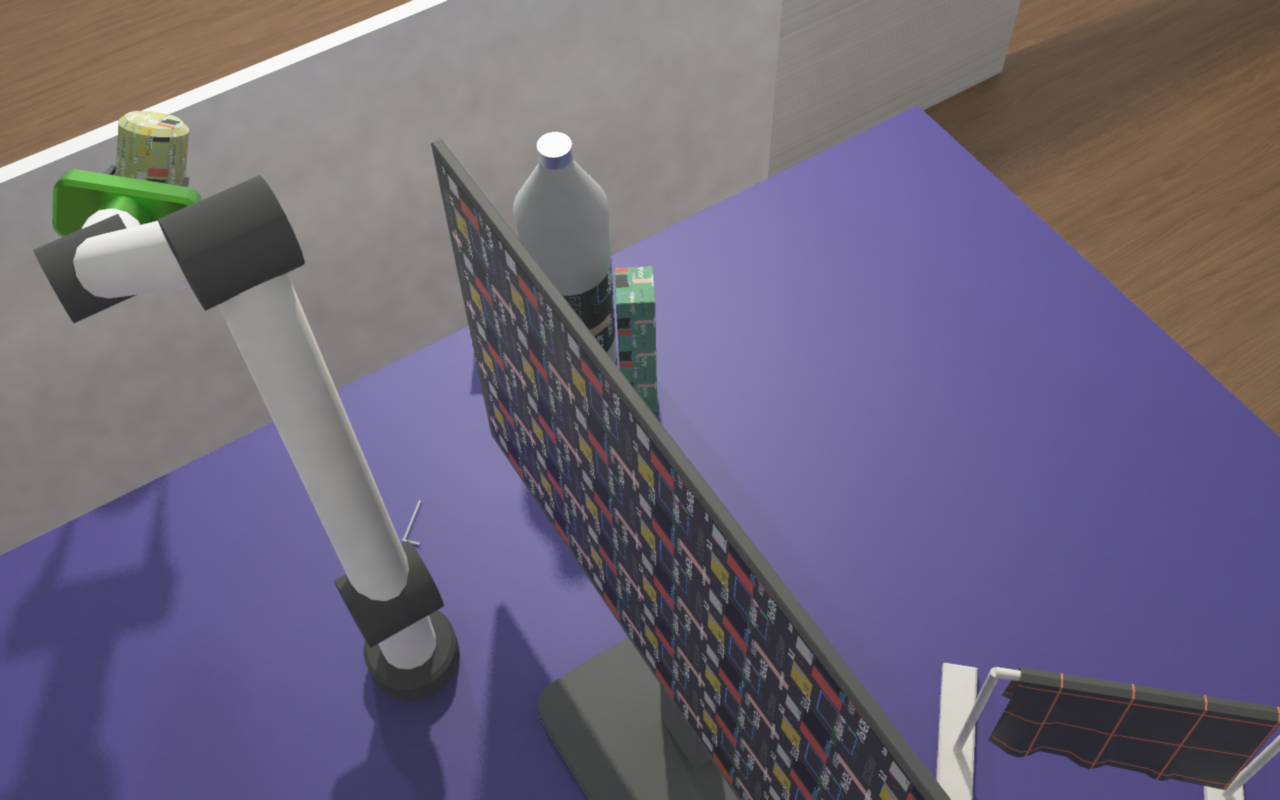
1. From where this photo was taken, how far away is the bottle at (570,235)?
1.20 metres
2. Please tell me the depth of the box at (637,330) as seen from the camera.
1.26 metres
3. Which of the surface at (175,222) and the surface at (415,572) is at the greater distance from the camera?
the surface at (415,572)
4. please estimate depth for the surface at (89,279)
1.00 metres
